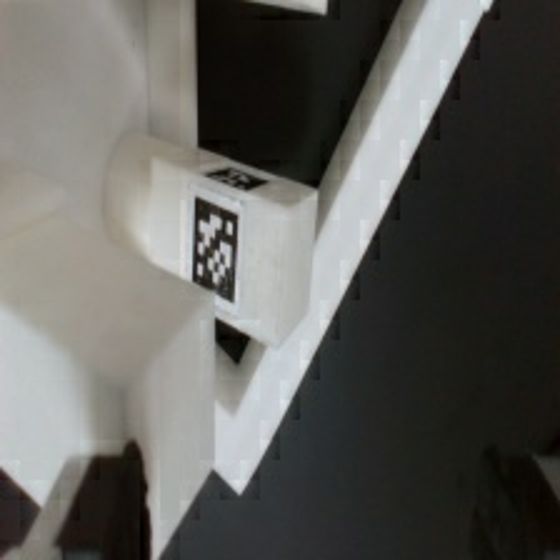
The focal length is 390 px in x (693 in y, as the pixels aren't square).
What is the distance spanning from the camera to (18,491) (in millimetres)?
239

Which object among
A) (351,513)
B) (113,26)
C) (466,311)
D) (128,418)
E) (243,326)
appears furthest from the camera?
(351,513)

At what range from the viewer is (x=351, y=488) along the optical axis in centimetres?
24.8

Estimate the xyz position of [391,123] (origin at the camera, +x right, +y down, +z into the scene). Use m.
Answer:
(0.045, -0.036, 0.168)

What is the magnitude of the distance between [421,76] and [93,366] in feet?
0.452

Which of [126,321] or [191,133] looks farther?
[191,133]

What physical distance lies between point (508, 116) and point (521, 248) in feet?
0.143

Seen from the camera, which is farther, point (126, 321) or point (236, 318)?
point (236, 318)

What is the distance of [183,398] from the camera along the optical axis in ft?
0.329

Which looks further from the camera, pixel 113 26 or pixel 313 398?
pixel 313 398

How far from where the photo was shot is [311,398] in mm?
233

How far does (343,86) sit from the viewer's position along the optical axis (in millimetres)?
193

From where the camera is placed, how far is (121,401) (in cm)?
8.5

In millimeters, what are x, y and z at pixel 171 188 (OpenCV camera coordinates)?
(-45, -20, 159)

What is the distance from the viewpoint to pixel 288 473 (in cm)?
24.4

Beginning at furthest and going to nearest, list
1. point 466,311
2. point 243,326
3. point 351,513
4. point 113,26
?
point 351,513 > point 466,311 > point 113,26 > point 243,326

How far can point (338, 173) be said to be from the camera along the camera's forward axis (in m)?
0.182

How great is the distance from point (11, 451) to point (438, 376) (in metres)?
0.207

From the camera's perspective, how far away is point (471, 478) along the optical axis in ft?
0.820

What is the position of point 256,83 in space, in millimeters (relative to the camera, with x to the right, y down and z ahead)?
(-13, -52, 191)

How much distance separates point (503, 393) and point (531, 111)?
9.4 centimetres

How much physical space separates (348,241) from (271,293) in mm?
50

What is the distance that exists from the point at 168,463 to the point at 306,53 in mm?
131
